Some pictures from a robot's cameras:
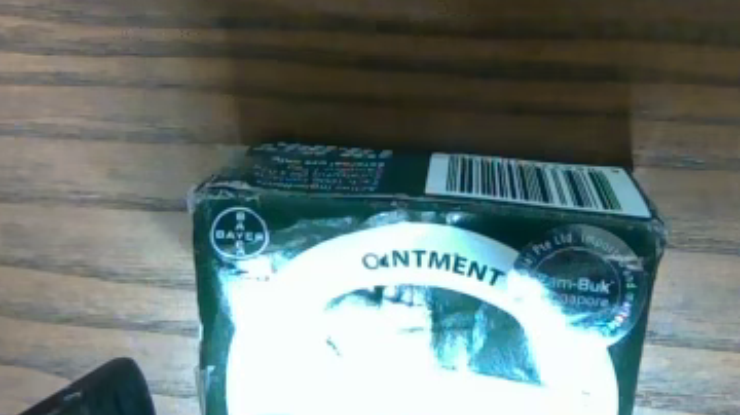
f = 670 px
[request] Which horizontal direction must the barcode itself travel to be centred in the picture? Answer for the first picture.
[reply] left
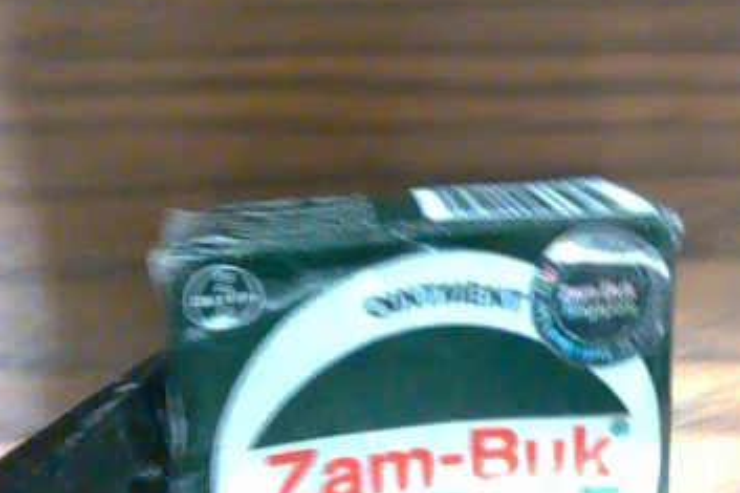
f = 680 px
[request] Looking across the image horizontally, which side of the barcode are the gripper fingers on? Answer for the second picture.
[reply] left
